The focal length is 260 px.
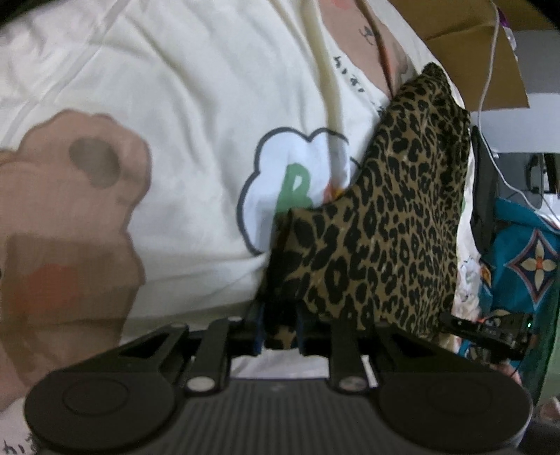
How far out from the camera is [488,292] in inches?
23.22

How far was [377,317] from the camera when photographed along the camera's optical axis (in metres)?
0.221

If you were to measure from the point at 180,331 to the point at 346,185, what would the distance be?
0.168m

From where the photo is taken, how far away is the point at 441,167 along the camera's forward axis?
316 mm

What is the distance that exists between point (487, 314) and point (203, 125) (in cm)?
84.8

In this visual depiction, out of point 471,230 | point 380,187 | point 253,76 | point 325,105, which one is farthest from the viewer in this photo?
point 471,230

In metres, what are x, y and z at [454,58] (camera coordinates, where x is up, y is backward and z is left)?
(0.441, -0.376, -0.413)

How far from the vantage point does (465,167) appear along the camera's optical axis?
35.7cm

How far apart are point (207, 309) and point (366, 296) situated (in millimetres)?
133

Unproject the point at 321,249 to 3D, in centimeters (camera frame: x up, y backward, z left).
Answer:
(-0.2, -16.8, -2.8)

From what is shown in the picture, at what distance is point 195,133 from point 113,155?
5.0 cm

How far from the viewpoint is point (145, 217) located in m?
0.123

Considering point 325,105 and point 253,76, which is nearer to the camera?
point 253,76

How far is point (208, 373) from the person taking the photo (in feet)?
0.204

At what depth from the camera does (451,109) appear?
0.293m

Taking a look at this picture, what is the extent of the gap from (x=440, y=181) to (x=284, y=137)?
11.03 inches

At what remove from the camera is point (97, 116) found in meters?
0.097

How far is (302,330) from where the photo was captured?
10.5cm

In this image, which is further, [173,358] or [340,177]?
[340,177]

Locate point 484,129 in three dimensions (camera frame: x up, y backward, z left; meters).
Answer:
(0.339, -0.514, -0.597)

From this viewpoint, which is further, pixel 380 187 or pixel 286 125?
pixel 380 187

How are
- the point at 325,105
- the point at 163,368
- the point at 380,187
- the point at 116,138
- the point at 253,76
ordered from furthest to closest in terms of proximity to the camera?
the point at 380,187 > the point at 325,105 > the point at 253,76 > the point at 116,138 > the point at 163,368

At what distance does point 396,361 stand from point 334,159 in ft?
0.570
